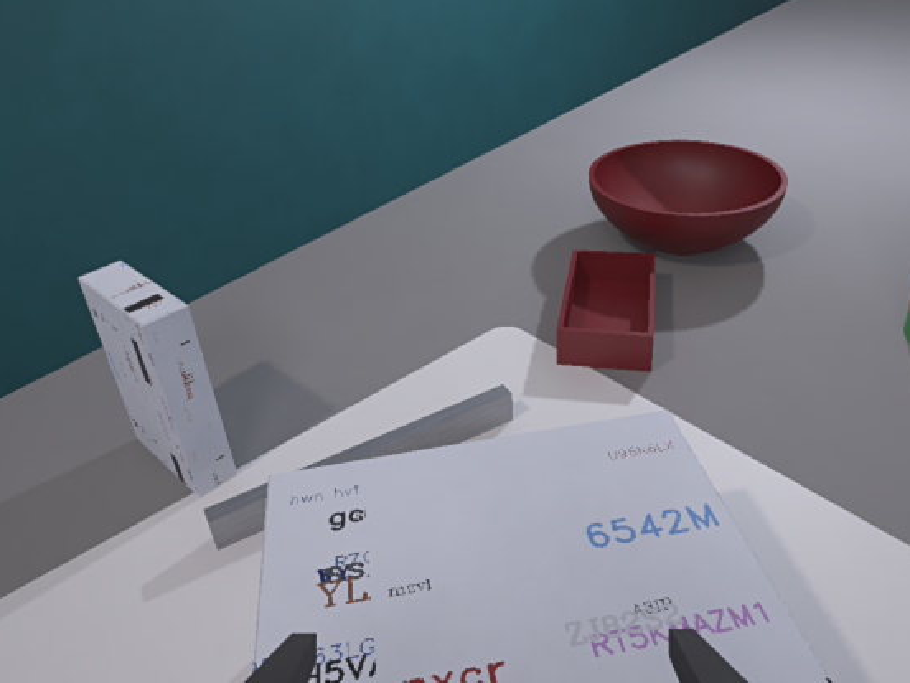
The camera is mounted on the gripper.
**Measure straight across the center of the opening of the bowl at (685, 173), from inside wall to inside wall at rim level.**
12 cm.

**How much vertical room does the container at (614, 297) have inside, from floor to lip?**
2 cm.

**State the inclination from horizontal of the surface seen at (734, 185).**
52 degrees.

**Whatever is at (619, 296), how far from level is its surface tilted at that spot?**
0 degrees.

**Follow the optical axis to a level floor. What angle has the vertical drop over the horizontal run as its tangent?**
35 degrees.

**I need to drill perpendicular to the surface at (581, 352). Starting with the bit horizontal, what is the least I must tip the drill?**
0 degrees.

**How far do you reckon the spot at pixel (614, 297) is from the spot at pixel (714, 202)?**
14 cm.

